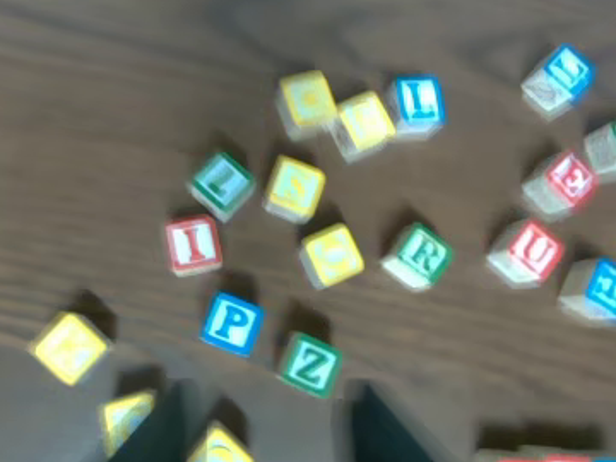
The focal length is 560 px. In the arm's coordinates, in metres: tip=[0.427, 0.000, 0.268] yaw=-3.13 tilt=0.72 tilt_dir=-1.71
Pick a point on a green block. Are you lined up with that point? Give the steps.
Green block: pixel (312, 358)
Spot straight below the gripper: (208, 373)
Gap right in the image: about 0.060 m
Gap up in the image: about 0.009 m
Image right, in the arm's axes = (cos(yaw), sin(yaw)) = (cos(-3.13), sin(-3.13)) = (-1.000, -0.012)
Image up, in the arm's axes = (-sin(yaw), cos(yaw)) = (0.012, -1.000)
Move = gap right * image right + gap up * image up = 0.060 * (-1.000, -0.012) + 0.009 * (0.012, -1.000) = (-0.060, -0.010) m
Target = tip + move = (0.427, 0.000) + (-0.060, -0.010) = (0.367, -0.010) m
Distance to move = sqrt((-0.060)^2 + (-0.010)^2) = 0.061 m
Lined up (within 0.02 m)? 0.061 >= 0.02, so no
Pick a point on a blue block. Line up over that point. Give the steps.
Blue block: pixel (235, 317)
Spot straight below the gripper: (208, 373)
Gap right in the image: about 0.014 m
Gap up in the image: about 0.033 m
Image right, in the arm's axes = (cos(yaw), sin(yaw)) = (cos(-3.13), sin(-3.13)) = (-1.000, -0.012)
Image up, in the arm's axes = (-sin(yaw), cos(yaw)) = (0.012, -1.000)
Move = gap right * image right + gap up * image up = 0.014 * (-1.000, -0.012) + 0.033 * (0.012, -1.000) = (-0.014, -0.033) m
Target = tip + move = (0.427, 0.000) + (-0.014, -0.033) = (0.413, -0.033) m
Distance to move = sqrt((-0.014)^2 + (-0.033)^2) = 0.036 m
Lined up to begin with (within 0.02 m)? 0.036 >= 0.02, so no
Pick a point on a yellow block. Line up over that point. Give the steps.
Yellow block: pixel (67, 348)
Spot straight below the gripper: (208, 373)
Gap right in the image: about -0.082 m
Gap up in the image: about 0.014 m
Image right, in the arm's axes = (cos(yaw), sin(yaw)) = (cos(-3.13), sin(-3.13)) = (-1.000, -0.012)
Image up, in the arm's axes = (-sin(yaw), cos(yaw)) = (0.012, -1.000)
Move = gap right * image right + gap up * image up = -0.082 * (-1.000, -0.012) + 0.014 * (0.012, -1.000) = (0.082, -0.013) m
Target = tip + move = (0.427, 0.000) + (0.082, -0.013) = (0.509, -0.013) m
Distance to move = sqrt(0.082^2 + (-0.013)^2) = 0.083 m
Lined up to begin with (within 0.02 m)? 0.083 >= 0.02, so no
